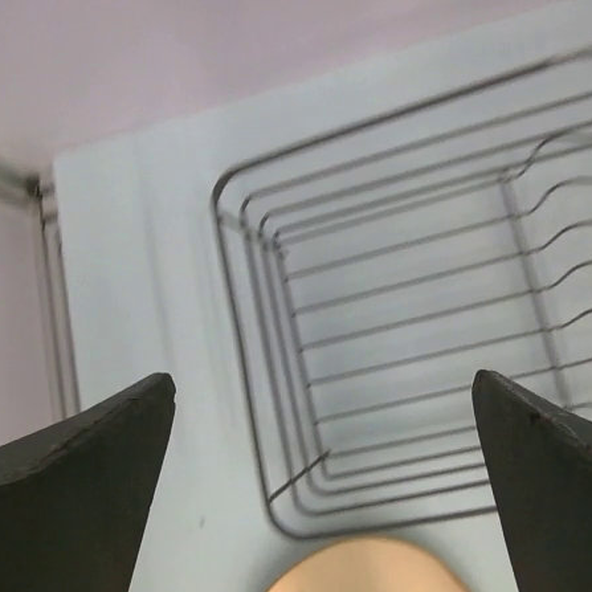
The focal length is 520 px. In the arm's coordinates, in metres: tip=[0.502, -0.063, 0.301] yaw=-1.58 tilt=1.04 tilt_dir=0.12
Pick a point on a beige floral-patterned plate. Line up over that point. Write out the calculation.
Beige floral-patterned plate: at (374, 586)
Where the gripper would land: (397, 391)
Error right in the picture ≈ -0.022 m
Error up in the picture ≈ -0.152 m
Picture right, in the arm's axes = (cos(yaw), sin(yaw)) = (cos(-1.58), sin(-1.58)) = (-0.009, -1.000)
Picture up, in the arm's axes = (-sin(yaw), cos(yaw)) = (1.000, -0.009)
Move = error right × picture right + error up × picture up = -0.022 × (-0.009, -1.000) + (-0.152) × (1.000, -0.009) = (-0.152, 0.023) m
New position = tip + move = (0.502, -0.063) + (-0.152, 0.023) = (0.350, -0.040) m
Distance to move = √((-0.152)² + 0.023²) = 0.154 m
Already lined up (within 0.02 m)? 0.154 ≥ 0.02, so no
